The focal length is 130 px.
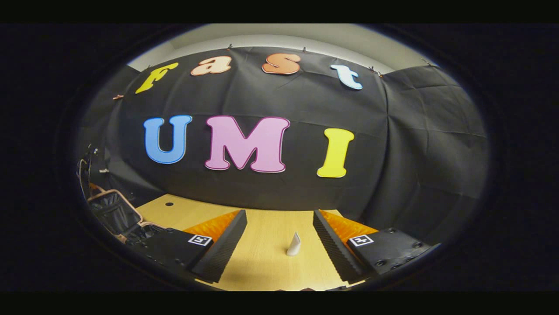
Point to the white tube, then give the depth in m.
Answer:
[294,245], 0.356 m

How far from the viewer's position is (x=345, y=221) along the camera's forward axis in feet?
0.353

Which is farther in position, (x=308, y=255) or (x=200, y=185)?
(x=200, y=185)

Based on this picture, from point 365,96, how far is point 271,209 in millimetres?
949

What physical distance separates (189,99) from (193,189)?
1.910 feet

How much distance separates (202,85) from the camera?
0.459 m

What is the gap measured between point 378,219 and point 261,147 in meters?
0.847

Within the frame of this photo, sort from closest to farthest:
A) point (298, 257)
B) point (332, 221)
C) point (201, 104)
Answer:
point (332, 221), point (298, 257), point (201, 104)

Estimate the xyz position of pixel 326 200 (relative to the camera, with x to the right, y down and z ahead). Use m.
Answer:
(0.267, 0.211, 0.705)

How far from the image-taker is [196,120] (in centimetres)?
52.1

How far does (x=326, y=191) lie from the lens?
2.246ft

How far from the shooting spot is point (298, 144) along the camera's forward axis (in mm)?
600

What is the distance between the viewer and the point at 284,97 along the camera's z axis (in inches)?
20.90

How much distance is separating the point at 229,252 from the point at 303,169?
1.917 feet

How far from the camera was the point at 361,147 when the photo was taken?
61.8 cm

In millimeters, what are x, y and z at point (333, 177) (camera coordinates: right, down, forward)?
(288, 59, 662)

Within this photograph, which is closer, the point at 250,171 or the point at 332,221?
the point at 332,221

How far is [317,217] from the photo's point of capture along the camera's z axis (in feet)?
0.408
